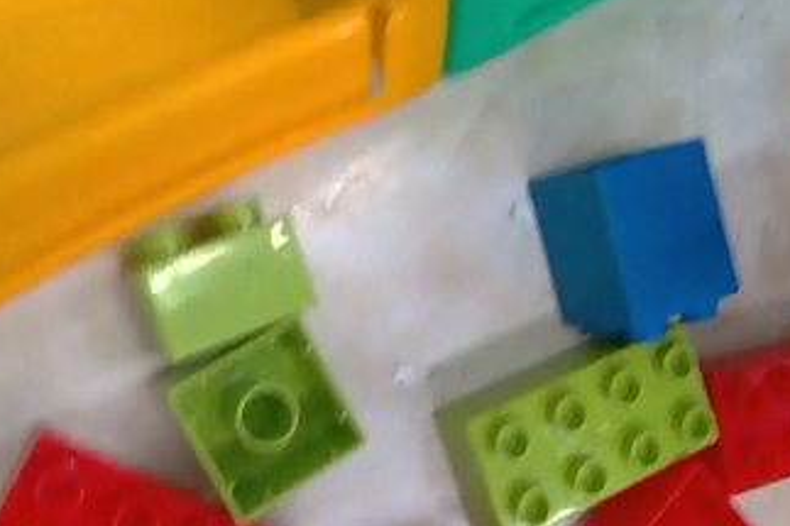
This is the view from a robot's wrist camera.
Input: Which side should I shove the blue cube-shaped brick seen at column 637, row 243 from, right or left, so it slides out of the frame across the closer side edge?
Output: left
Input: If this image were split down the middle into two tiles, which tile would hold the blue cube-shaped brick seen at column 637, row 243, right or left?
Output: right
